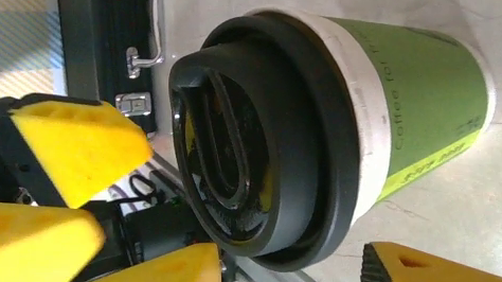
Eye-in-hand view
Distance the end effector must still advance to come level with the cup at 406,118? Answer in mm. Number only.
49
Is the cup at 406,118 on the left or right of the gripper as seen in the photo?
right
